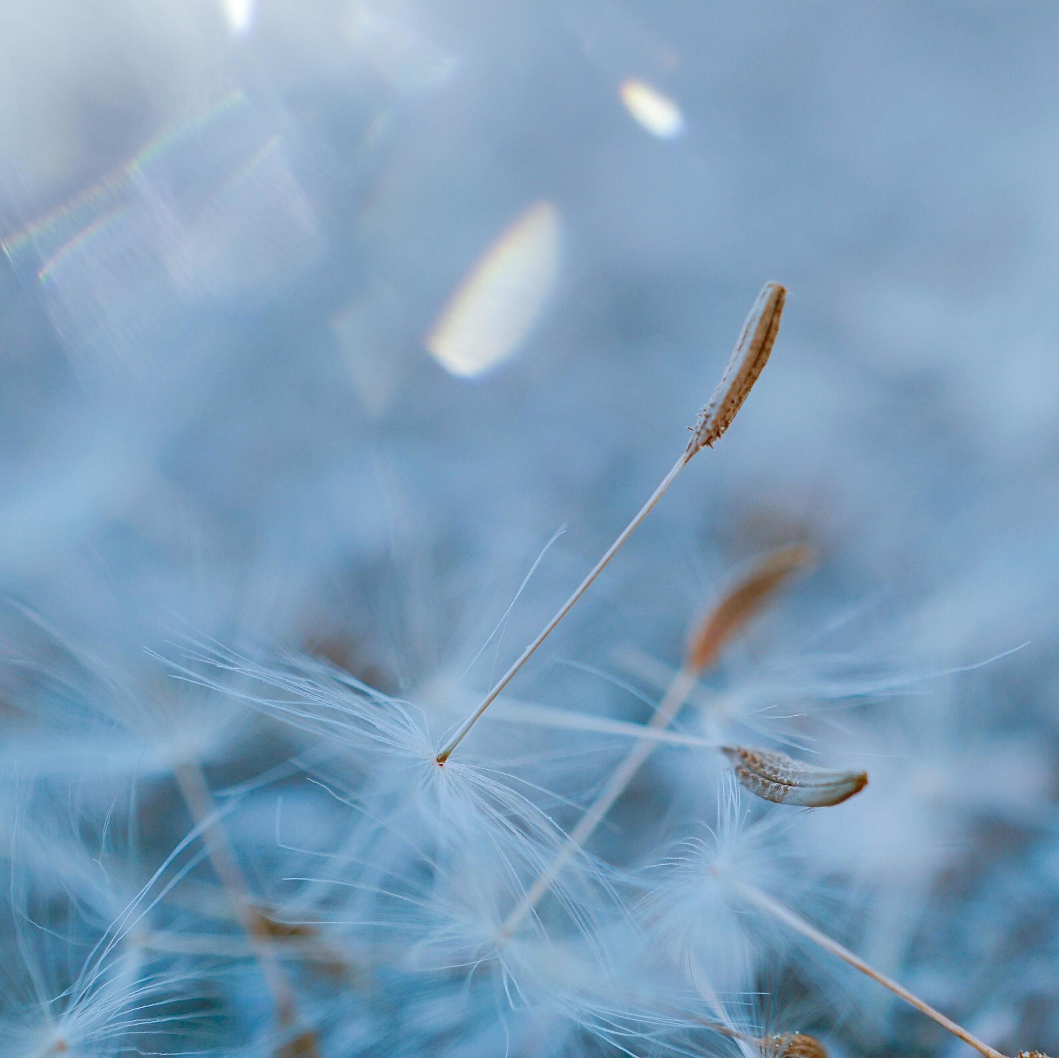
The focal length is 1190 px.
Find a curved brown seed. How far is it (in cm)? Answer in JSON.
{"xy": [792, 779], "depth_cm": 2.4}
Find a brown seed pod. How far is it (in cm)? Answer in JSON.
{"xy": [740, 367], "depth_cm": 2.5}
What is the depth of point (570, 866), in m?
0.031
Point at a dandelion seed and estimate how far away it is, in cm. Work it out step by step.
Location: (700, 440)
Edge pixels: (442, 761), (785, 291)
Size in pixels = sqrt((785 - 442)**2 + (761 - 291)**2) = 582 px
Physical size ~ 1.2 cm
Distance from the camera = focal length * physical size / size in pixels = 1190 * 1.2 / 582 = 2.5 cm
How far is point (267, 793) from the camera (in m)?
0.036
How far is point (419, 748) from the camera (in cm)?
2.9
